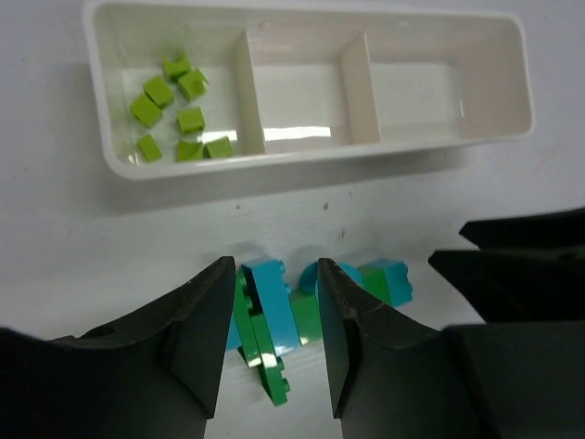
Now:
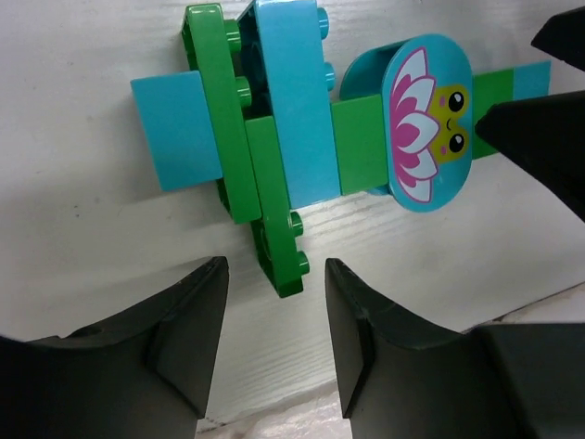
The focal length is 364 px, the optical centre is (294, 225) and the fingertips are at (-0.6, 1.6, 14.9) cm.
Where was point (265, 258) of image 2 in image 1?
[265, 384]
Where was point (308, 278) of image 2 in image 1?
[289, 396]
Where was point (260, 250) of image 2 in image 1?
[263, 379]
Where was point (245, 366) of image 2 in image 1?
out of view
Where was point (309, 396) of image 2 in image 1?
out of view
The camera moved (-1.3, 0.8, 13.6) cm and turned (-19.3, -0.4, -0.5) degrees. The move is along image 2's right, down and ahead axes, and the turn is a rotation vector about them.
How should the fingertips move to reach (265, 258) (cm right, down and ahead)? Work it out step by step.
Same point in image 1: (265, 384)
Lens distortion: small
Without the rotation = (265, 384) rotated by (19.3, 0.4, 0.5) degrees = (269, 252)
Shift in y = 252 − 258 = -6 px, too small to triangulate
Depth ≈ 13.8 cm
Right of the camera = (x − centre x) × depth / focal length = (265 − 294) × 13.8 / 364 = -1.1 cm
Down from the camera = (y − centre y) × depth / focal length = (258 − 225) × 13.8 / 364 = 1.3 cm
From the fingertips = (right, down, depth) − fingertips = (-1.1, 1.3, 13.8) − (-0.6, 1.6, 14.9) = (-0.5, -0.3, -1.1) cm
Would the fingertips close on that exact spot? maybe
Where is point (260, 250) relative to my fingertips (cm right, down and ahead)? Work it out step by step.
Same point in image 1: (263, 379)
Lens distortion: small
Without the rotation = (263, 379) rotated by (19.3, 0.4, 0.5) degrees = (267, 248)
Shift in x = 267 − 260 = 7 px, too small to triangulate
Depth ≈ 14.2 cm
Right of the camera = (x − centre x) × depth / focal length = (260 − 294) × 14.2 / 364 = -1.3 cm
Down from the camera = (y − centre y) × depth / focal length = (250 − 225) × 14.2 / 364 = 1.0 cm
From the fingertips = (right, down, depth) − fingertips = (-1.3, 1.0, 14.2) − (-0.6, 1.6, 14.9) = (-0.7, -0.6, -0.7) cm
Would the fingertips close on that exact spot? yes
